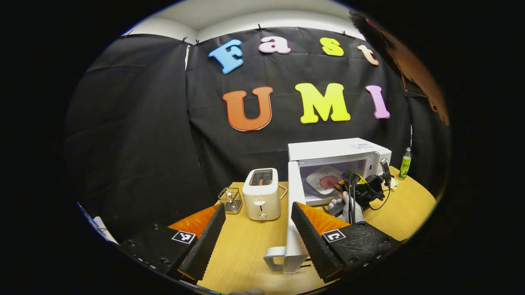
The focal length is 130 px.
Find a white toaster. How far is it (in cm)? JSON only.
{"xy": [261, 192], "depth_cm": 38.8}
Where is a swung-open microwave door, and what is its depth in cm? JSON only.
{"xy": [296, 188], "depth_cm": 24.5}
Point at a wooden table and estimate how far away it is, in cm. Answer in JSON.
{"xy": [246, 246], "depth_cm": 30.2}
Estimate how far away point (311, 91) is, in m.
0.695
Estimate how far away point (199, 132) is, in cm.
76.5
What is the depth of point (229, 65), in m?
0.696
